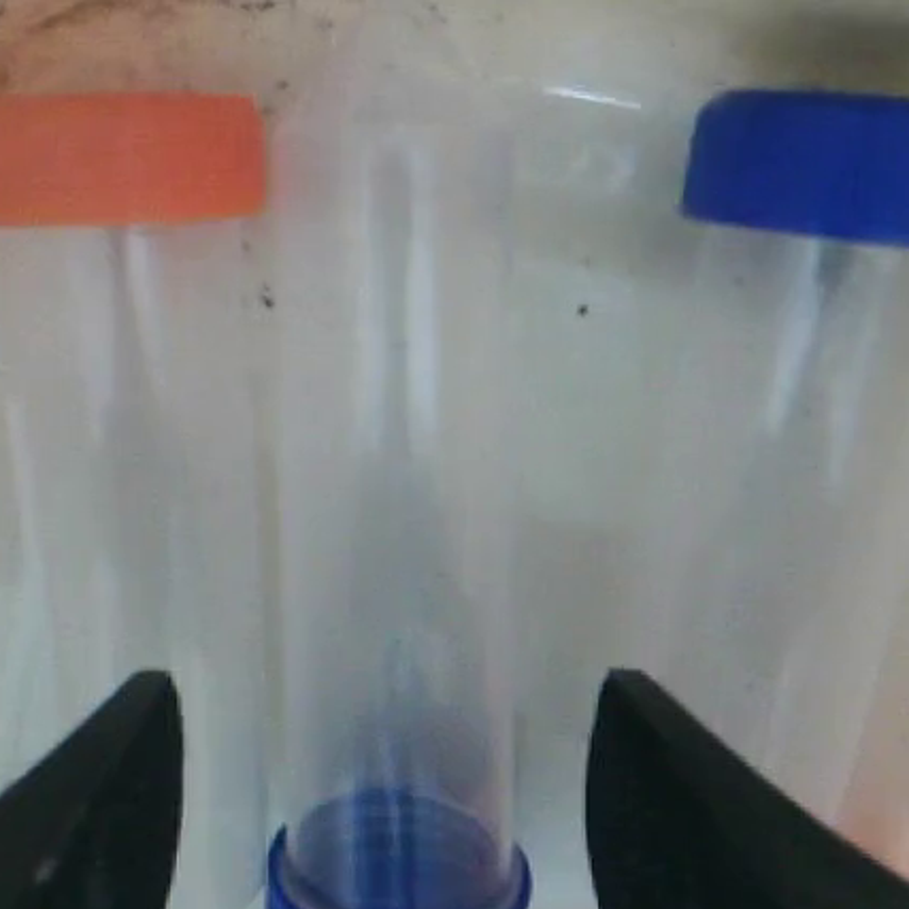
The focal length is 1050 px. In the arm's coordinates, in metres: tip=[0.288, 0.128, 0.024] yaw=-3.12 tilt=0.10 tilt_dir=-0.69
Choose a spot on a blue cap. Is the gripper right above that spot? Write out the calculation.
Blue cap: at (824, 164)
Going straight down, the gripper lands at: (407, 647)
Gap right in the picture ≈ 0.039 m
Gap up in the picture ≈ 0.064 m
Picture right, in the arm's axes = (cos(yaw), sin(yaw)) = (cos(-3.12), sin(-3.12)) = (-1.000, -0.022)
Picture up, in the arm's axes = (-sin(yaw), cos(yaw)) = (0.022, -1.000)
Move = gap right × picture right + gap up × picture up = 0.039 × (-1.000, -0.022) + 0.064 × (0.022, -1.000) = (-0.038, -0.065) m
Goal = tip + move = (0.288, 0.128) + (-0.038, -0.065) = (0.250, 0.063) m
Length of the move = √((-0.038)² + (-0.065)²) = 0.075 m
Lined up (within 0.02 m)? 0.075 ≥ 0.02, so no
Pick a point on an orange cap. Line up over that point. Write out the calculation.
Orange cap: at (107, 158)
Going straight down, the gripper lands at: (407, 647)
Gap right in the picture ≈ -0.033 m
Gap up in the picture ≈ 0.064 m
Picture right, in the arm's axes = (cos(yaw), sin(yaw)) = (cos(-3.12), sin(-3.12)) = (-1.000, -0.022)
Picture up, in the arm's axes = (-sin(yaw), cos(yaw)) = (0.022, -1.000)
Move = gap right × picture right + gap up × picture up = -0.033 × (-1.000, -0.022) + 0.064 × (0.022, -1.000) = (0.034, -0.063) m
Goal = tip + move = (0.288, 0.128) + (0.034, -0.063) = (0.322, 0.065) m
Length of the move = √(0.034² + (-0.063)²) = 0.072 m
Lined up to begin with (within 0.02 m)? 0.072 ≥ 0.02, so no
